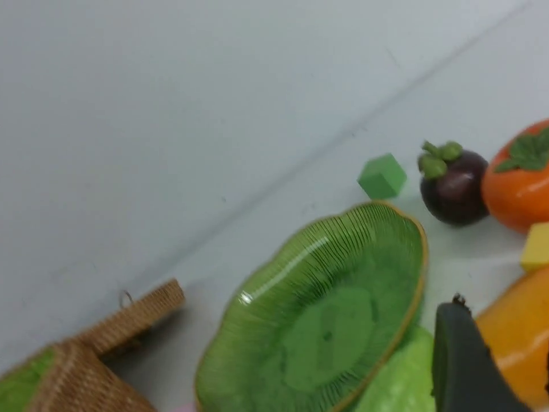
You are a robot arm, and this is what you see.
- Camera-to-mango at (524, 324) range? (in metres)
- Around 0.262 meters
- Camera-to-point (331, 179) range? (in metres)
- Around 0.705 meters
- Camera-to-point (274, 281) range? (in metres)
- Around 0.538 meters
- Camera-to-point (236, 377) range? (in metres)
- Around 0.484 meters
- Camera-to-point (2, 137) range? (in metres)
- Around 0.796 meters
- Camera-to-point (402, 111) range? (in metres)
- Around 0.708 meters
